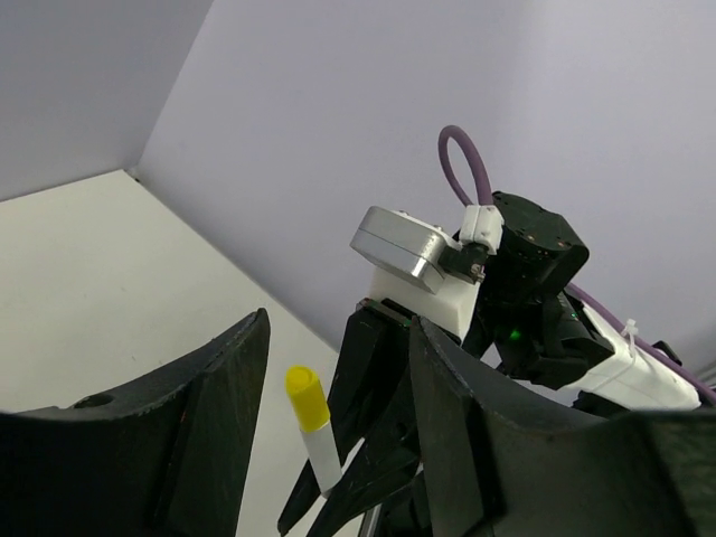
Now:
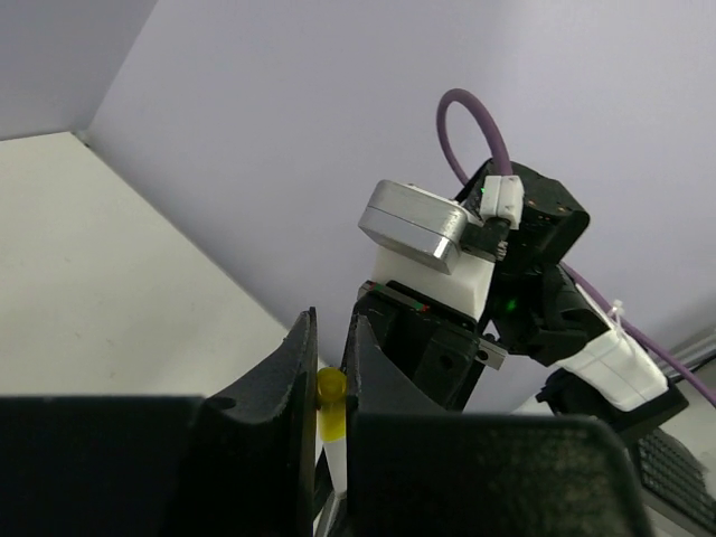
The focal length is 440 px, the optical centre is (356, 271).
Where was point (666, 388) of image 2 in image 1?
[698, 403]
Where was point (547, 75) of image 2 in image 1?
[568, 82]
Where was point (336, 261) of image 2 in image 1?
[369, 275]
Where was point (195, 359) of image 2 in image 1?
hidden
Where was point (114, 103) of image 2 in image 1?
[159, 140]
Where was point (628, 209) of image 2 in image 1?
[664, 211]
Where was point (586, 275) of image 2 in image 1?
[624, 280]
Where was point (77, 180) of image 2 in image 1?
[129, 214]
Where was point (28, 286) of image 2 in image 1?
[90, 315]
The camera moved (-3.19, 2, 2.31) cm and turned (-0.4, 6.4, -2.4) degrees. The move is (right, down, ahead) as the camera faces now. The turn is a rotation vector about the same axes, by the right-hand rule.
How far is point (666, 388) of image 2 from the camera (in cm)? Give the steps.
Same point in image 1: (698, 403)
Lens distortion: small
Without the rotation = (698, 403) rotated by (0.4, -6.4, 2.4) degrees = (619, 402)
Disparity in x = 619 - 666 = -47 px
Pixels from centre = 619 - 356 = 263 px
Depth = (focal length * move right - pixels from centre * move ahead) / disparity = (440 * (-3.19) - 263 * 2.31) / (-47) = (-1403.6 - 607.53) / (-47) = -2011.13 / (-47) = 42.8 cm
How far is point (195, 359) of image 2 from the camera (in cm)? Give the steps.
Same point in image 1: hidden, so can't triangulate
Depth: about 63.4 cm
